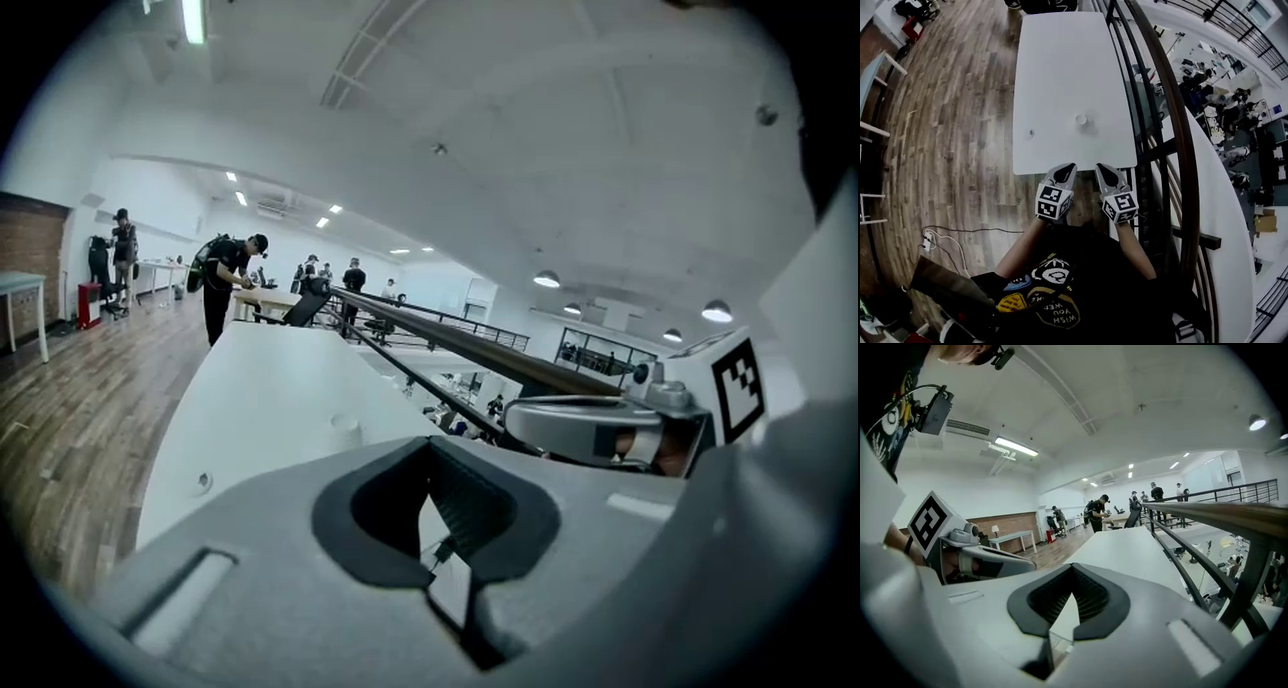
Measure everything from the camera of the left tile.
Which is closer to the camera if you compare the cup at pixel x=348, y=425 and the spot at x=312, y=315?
cup at pixel x=348, y=425
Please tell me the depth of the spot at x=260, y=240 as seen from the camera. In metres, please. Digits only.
1.80
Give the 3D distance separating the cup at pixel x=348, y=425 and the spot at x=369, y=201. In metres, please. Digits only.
3.31
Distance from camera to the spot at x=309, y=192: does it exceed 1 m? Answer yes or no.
Yes
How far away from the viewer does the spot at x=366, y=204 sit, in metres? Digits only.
2.67
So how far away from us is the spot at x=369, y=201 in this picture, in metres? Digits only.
2.66
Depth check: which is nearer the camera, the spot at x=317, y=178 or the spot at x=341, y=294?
spot at x=341, y=294
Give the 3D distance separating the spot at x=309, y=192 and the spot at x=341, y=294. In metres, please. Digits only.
1.90
